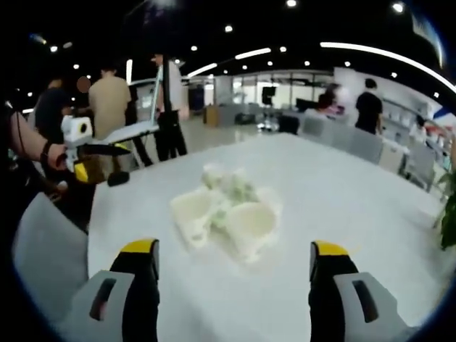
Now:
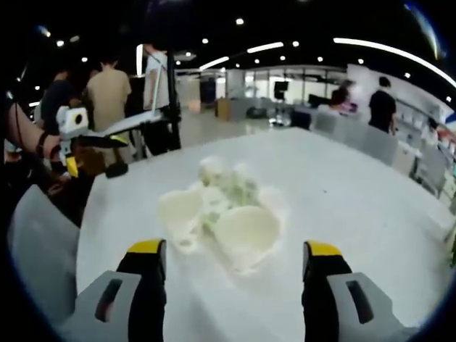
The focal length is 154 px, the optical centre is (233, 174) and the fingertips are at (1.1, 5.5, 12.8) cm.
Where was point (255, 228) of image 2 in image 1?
[256, 221]
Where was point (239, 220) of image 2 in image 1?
[242, 215]
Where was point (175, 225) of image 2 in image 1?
[187, 223]
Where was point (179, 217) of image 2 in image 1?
[190, 215]
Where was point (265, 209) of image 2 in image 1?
[263, 205]
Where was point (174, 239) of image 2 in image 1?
[186, 234]
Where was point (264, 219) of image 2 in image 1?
[263, 213]
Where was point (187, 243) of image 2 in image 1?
[198, 238]
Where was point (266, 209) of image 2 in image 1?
[264, 205]
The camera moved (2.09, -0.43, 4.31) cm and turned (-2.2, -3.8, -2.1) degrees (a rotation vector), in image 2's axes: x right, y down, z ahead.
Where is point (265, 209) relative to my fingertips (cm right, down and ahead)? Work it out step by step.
Match in image 1: (263, 205)
Lens distortion: small
Corrected for the turn = (263, 205) rotated by (2.2, 3.8, 2.1) degrees = (272, 201)
Shift in y = 201 - 209 = -8 px, too small to triangulate
Estimated depth ≈ 19.3 cm
Right of the camera ≈ 4.2 cm
Down from the camera ≈ 4.5 cm
From the fingertips = (right, down, depth) - fingertips = (4.2, 4.5, 19.3) - (1.1, 5.5, 12.8) = (3.1, -1.0, 6.5) cm
If I closed now, would that point be between the fingertips? no
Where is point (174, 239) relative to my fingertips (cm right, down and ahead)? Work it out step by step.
Match in image 1: (186, 234)
Lens distortion: too large to triangulate
Estimated depth ≈ 18.9 cm
Right of the camera ≈ -8.2 cm
Down from the camera ≈ 9.0 cm
From the fingertips = (right, down, depth) - fingertips = (-8.2, 9.0, 18.9) - (1.1, 5.5, 12.8) = (-9.3, 3.5, 6.1) cm
If I closed now, would that point be between the fingertips? no
